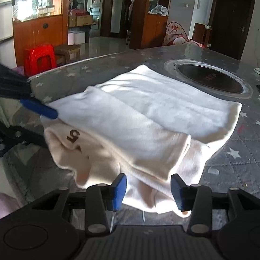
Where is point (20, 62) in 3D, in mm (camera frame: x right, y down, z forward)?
(-1288, -781, 1613)

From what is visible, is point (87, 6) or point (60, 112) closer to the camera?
point (60, 112)

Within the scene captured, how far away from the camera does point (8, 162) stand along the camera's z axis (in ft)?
0.65

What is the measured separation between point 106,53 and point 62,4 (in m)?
1.48

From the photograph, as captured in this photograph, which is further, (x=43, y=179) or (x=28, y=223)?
(x=43, y=179)

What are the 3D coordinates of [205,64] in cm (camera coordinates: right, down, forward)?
(30.6, -27.2, 63.4)

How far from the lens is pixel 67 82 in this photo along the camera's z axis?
0.39m

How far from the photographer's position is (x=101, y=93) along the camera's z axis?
0.995 ft

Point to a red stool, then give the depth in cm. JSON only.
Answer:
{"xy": [40, 57], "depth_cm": 155.9}

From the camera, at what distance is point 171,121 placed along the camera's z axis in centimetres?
28.1

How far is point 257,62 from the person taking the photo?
313.8cm

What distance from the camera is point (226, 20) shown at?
3.25 meters

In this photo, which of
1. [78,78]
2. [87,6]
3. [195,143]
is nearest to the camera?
[195,143]

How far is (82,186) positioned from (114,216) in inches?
1.67

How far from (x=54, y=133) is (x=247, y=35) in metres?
4.67

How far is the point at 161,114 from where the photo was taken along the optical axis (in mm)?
298

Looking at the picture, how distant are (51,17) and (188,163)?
7.503ft

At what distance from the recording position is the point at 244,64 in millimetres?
804
